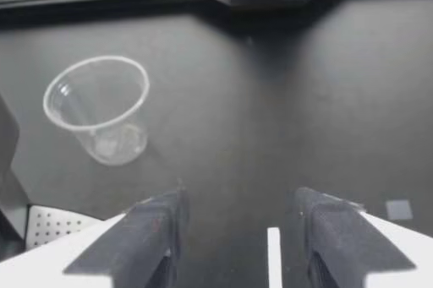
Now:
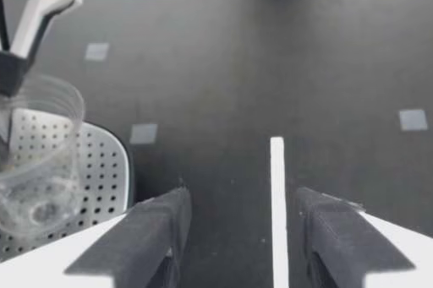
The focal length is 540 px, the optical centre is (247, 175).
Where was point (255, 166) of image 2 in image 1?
[253, 257]
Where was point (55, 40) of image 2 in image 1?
[67, 138]
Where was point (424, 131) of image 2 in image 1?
[410, 220]
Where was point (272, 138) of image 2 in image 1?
[269, 230]
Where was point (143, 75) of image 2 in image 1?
[148, 170]
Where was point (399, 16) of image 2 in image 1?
[383, 111]
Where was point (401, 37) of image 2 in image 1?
[385, 131]
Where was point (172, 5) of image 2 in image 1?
[175, 103]
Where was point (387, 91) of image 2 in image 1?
[374, 183]
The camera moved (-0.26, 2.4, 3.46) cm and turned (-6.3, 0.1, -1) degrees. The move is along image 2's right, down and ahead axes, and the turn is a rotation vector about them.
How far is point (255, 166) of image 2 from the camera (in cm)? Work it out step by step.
Match in image 1: (253, 257)
Lens distortion: small
Without the rotation = (253, 257) rotated by (6.3, -0.1, 1) degrees = (251, 197)
Shift in y = 197 − 166 = 31 px
Pixels from centre = 197 − 175 = 22 px
Depth = (focal length × move down − pixels from centre × move ahead) / shift = (540 × 2.4 − 22 × 3.46) / 31 = (1296 − 76.12) / 31 = 1219.88 / 31 = 39.4 cm
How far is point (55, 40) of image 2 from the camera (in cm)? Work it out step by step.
Match in image 1: (67, 138)
Lens distortion: small
Without the rotation = (67, 138) rotated by (6.3, -0.1, 1) degrees = (65, 74)
Shift in y = 74 − 40 = 34 px
Pixels from centre = 74 − 175 = -101 px
Depth = (focal length × move down − pixels from centre × move ahead) / shift = (540 × 2.4 − (-101) × 3.46) / 34 = (1296 − (-349.46)) / 34 = 1645.46 / 34 = 48.4 cm
